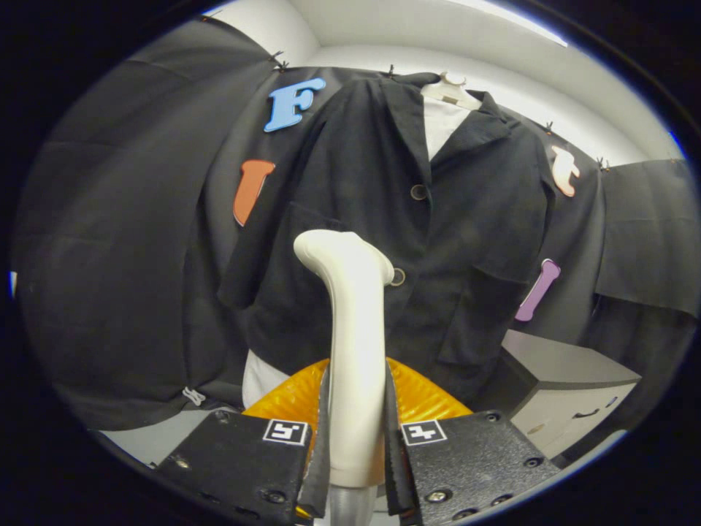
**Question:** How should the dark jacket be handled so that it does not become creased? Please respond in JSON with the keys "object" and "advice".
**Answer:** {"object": "dark jacket", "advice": "Keep it on its hanger, lift it by the hanger, and avoid folding or bunching the fabric."}

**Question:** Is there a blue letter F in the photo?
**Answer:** Yes, there is a blue letter F in the photo.

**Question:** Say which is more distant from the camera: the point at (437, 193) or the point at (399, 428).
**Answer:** the point at (437, 193)

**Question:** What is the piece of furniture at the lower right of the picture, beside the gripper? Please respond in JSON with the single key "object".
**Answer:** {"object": "a light-coloured cabinet with a grey top and a dark handle"}

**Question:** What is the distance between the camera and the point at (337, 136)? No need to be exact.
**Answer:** 23 cm

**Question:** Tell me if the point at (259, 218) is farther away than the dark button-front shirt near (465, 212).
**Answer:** yes

